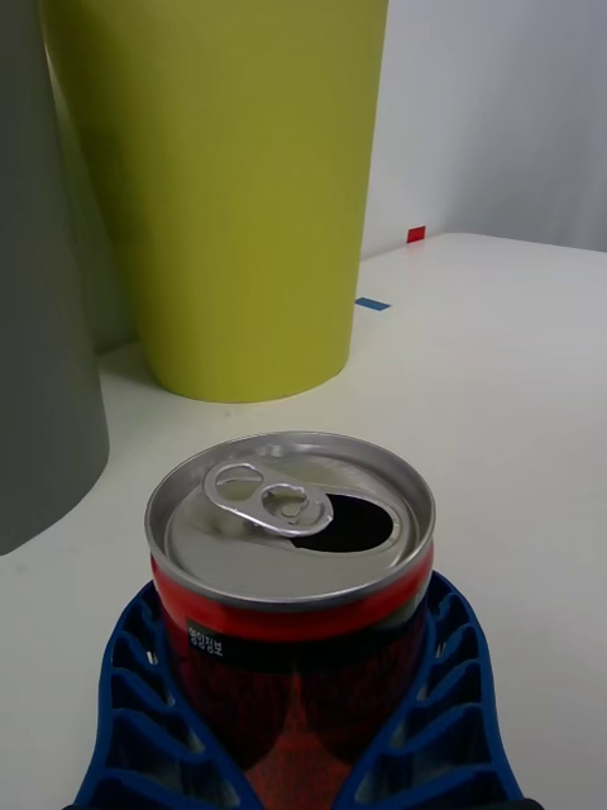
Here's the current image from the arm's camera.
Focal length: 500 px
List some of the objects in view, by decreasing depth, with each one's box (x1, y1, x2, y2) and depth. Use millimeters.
1. red tape piece: [407, 227, 426, 244]; 668 mm
2. blue tape piece: [355, 297, 391, 311]; 478 mm
3. yellow green bin: [42, 0, 388, 401]; 240 mm
4. gray bin: [0, 0, 109, 554]; 229 mm

